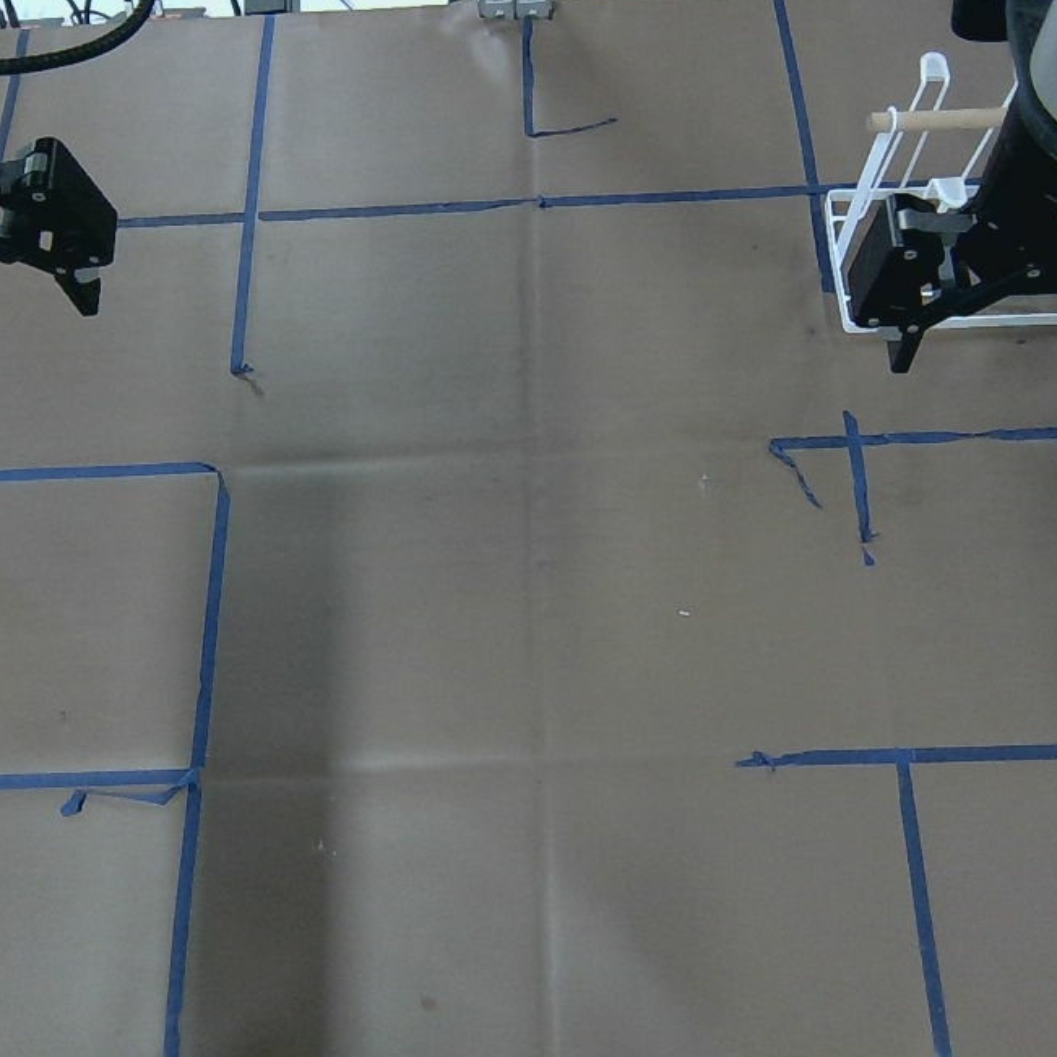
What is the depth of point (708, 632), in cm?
82.3
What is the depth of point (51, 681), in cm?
82.9
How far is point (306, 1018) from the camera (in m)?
0.728
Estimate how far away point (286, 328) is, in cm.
94.5
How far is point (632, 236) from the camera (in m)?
0.959
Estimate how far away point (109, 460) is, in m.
0.903
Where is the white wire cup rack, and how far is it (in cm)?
(926, 155), 97.5 cm
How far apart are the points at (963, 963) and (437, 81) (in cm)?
82.6
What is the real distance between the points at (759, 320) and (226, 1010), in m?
0.640
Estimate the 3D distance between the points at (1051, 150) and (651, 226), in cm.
58.7
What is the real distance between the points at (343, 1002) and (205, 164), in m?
0.707
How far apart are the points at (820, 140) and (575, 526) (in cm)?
42.2
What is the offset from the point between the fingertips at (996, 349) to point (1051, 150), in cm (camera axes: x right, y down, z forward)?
-4.4, -5.3, -14.7
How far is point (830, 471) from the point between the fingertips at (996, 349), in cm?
33.3
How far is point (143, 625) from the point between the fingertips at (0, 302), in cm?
34.3
